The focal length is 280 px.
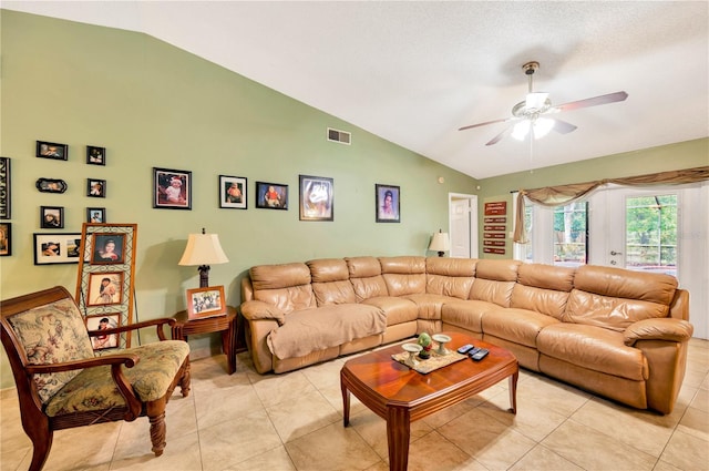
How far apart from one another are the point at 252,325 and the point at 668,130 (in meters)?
4.98

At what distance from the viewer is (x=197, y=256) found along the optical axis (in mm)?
2623

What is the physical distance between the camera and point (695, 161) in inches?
129

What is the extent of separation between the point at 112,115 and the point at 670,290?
17.3 feet

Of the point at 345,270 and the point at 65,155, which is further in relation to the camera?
the point at 345,270

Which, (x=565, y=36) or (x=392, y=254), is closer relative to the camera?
(x=565, y=36)

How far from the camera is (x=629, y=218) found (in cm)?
381

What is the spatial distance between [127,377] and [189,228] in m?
1.72

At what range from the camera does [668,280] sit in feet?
8.14

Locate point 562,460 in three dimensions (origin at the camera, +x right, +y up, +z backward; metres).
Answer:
(1.20, -1.30, -1.63)

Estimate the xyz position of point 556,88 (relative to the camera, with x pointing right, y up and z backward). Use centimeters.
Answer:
(195, 142, -271)

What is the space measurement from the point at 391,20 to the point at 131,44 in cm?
252

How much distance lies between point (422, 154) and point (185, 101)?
11.5 ft

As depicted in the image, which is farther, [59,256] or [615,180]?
[615,180]

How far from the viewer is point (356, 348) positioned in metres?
3.04

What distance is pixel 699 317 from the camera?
132 inches

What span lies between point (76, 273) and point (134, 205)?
75 centimetres

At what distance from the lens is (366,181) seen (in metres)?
4.26

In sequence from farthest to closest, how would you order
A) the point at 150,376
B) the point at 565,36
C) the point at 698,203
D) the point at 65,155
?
the point at 698,203
the point at 65,155
the point at 565,36
the point at 150,376

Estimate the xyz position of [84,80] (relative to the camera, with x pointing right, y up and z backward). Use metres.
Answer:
(-2.43, 1.40, -2.54)

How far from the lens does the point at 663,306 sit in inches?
95.9

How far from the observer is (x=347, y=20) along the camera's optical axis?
7.35 feet

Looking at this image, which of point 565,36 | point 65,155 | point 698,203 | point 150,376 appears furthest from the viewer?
point 698,203
